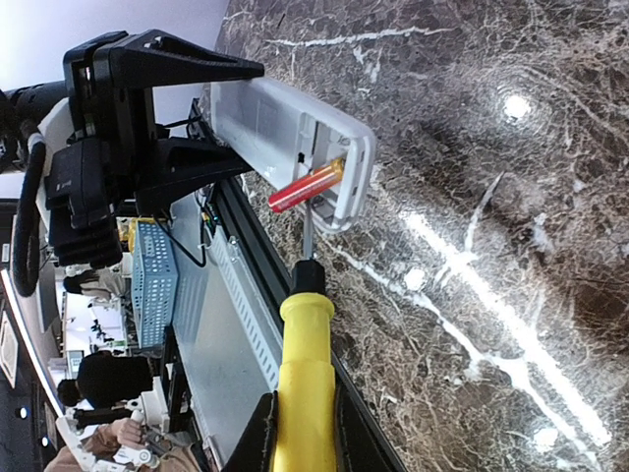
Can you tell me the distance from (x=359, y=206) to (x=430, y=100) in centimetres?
9.8

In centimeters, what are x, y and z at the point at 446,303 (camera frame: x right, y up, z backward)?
(8.0, -3.7, -17.6)

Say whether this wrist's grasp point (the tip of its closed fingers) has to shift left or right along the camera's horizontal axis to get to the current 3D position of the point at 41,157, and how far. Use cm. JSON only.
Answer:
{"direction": "left", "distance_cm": 9.7}

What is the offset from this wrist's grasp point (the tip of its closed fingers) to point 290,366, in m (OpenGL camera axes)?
(-0.005, 0.013, -0.002)

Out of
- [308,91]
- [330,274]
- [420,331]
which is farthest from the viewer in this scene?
[308,91]

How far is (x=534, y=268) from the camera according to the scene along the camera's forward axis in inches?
5.26

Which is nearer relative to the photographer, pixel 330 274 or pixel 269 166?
pixel 269 166

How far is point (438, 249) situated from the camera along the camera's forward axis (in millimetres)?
182

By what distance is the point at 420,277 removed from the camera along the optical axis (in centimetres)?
19.3

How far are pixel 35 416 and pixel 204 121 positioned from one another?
5381mm

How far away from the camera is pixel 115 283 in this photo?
2.659 metres

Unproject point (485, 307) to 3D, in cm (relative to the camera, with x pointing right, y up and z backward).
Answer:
(9.3, -3.7, -15.6)

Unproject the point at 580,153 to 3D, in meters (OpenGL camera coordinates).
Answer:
(0.123, 0.037, -0.113)

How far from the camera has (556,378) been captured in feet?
0.387

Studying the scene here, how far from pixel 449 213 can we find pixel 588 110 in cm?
9.4

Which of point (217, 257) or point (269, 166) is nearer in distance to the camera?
point (269, 166)

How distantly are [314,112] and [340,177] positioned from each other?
0.030 m

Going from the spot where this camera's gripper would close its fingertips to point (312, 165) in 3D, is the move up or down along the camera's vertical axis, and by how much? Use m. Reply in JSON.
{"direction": "up", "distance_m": 0.084}

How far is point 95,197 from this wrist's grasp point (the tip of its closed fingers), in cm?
9.4

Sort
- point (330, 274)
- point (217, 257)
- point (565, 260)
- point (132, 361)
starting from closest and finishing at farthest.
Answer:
point (565, 260) < point (330, 274) < point (217, 257) < point (132, 361)

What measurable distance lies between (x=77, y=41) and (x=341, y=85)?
0.583m

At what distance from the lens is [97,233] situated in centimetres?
9.7

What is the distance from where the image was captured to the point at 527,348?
133mm

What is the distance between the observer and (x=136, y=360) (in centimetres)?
222.7

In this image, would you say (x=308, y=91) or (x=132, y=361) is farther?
(x=132, y=361)

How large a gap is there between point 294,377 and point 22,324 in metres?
4.976

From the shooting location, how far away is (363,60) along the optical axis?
0.766 ft
